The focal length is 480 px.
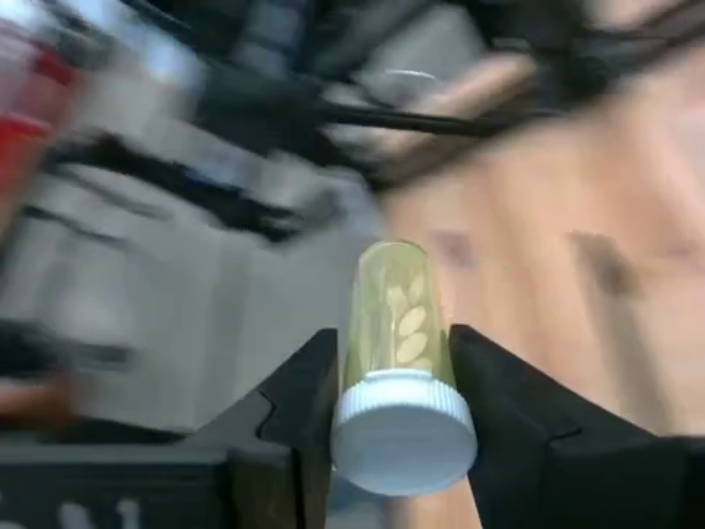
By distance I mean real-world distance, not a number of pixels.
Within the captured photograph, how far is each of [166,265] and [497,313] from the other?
10.204ft

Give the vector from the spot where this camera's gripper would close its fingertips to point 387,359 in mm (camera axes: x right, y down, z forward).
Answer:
(-2, -1, -19)

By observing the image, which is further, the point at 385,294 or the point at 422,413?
the point at 385,294

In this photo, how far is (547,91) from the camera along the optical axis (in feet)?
2.400

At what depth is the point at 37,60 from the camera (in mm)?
3434

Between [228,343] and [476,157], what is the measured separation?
202.7 cm

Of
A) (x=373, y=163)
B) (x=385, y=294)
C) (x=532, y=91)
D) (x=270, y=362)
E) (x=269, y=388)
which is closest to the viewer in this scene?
(x=269, y=388)

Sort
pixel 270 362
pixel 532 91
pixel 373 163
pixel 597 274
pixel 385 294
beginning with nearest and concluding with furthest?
pixel 385 294 < pixel 597 274 < pixel 532 91 < pixel 373 163 < pixel 270 362

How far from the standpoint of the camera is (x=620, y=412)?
50.3 centimetres

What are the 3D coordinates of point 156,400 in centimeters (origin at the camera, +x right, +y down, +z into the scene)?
(-114.0, 79.0, 271.6)

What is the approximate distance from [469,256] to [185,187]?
1.619 ft

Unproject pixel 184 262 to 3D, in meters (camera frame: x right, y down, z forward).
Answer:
(-1.150, -0.014, 3.214)

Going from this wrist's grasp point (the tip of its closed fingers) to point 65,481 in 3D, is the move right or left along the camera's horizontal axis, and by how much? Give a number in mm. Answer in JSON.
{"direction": "left", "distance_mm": 30}

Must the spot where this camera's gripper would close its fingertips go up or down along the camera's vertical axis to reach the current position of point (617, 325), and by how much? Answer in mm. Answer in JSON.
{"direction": "down", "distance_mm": 50}

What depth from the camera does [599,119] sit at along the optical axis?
0.680 meters

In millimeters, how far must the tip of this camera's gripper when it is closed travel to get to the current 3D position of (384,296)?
15

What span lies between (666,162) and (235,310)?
2308 mm

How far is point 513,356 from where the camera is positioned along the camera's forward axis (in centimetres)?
8.8

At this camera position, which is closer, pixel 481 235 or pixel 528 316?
pixel 528 316

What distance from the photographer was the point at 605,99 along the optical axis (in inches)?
27.08

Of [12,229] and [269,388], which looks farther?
[12,229]

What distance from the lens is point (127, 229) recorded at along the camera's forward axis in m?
3.794

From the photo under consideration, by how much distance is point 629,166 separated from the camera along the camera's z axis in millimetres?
620

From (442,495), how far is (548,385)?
22.53 inches

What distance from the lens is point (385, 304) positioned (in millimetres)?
100

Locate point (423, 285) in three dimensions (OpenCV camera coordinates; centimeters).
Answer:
(1.5, 0.5, 10.4)

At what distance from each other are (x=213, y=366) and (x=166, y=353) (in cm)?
52.0
